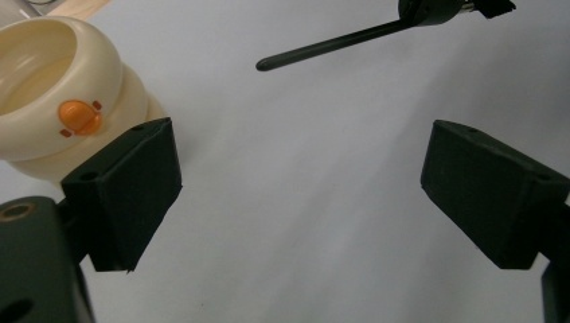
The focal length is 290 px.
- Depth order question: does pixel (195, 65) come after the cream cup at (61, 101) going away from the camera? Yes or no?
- Yes
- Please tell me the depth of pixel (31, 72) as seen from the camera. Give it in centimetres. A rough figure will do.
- 21 centimetres
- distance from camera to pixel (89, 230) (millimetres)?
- 66 millimetres
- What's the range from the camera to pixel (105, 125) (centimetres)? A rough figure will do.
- 19 centimetres
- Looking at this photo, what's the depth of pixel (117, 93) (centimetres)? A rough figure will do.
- 19 centimetres
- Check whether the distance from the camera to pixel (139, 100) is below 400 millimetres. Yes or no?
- Yes
